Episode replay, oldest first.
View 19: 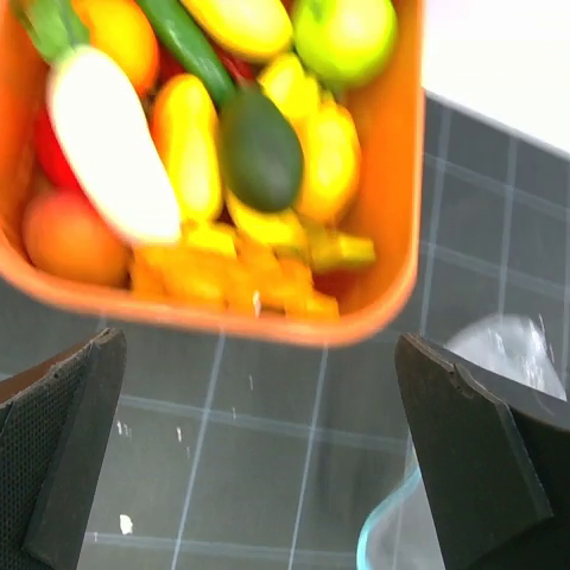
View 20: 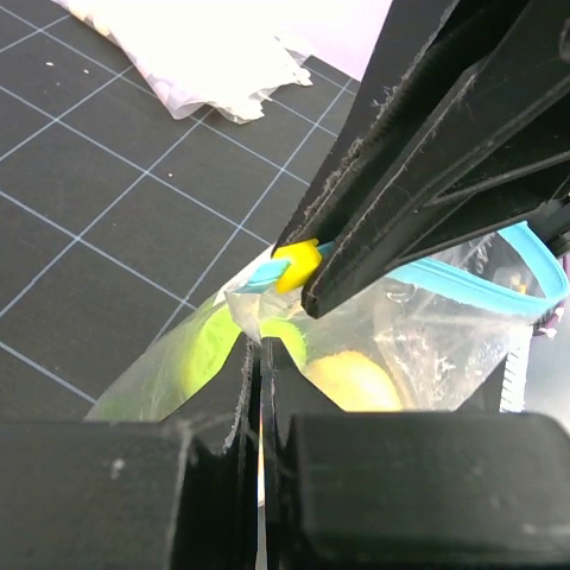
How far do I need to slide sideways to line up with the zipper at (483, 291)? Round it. Looks like 7 cm to the right.
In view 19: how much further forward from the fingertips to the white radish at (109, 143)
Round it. Approximately 16 cm.
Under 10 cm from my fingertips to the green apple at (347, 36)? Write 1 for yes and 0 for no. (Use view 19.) 0
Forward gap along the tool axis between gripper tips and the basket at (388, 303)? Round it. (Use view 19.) The basket at (388, 303) is 10 cm ahead.
